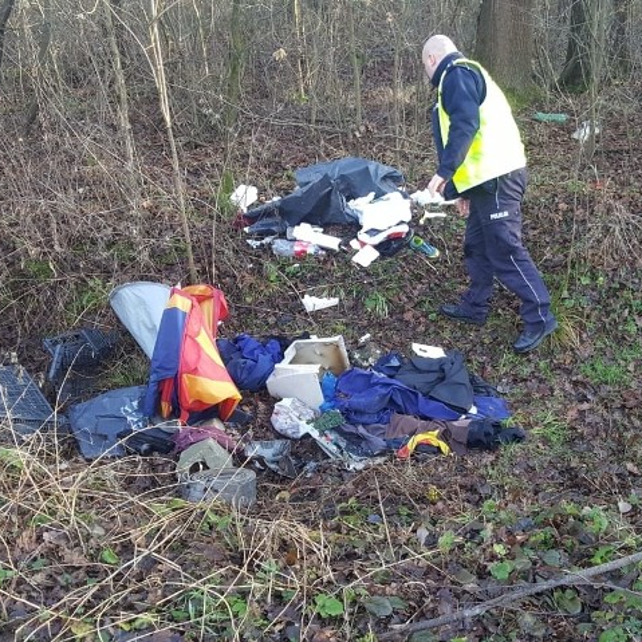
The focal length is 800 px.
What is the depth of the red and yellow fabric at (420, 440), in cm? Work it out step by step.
Opposite edges: (395, 452), (450, 447)
Real span ≈ 31.8 cm
Span in the image = √((450 - 395)² + (452 - 447)²) = 55 px
Distance from the camera = focal length × real span / span in the image = 800 × 31.8 / 55 = 462.5 cm
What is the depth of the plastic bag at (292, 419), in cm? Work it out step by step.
Opposite edges: (270, 417), (315, 417)
Real span ≈ 27.3 cm
Span in the image = 315 - 270 = 45 px
Distance from the camera = focal length × real span / span in the image = 800 × 27.3 / 45 = 485.3 cm
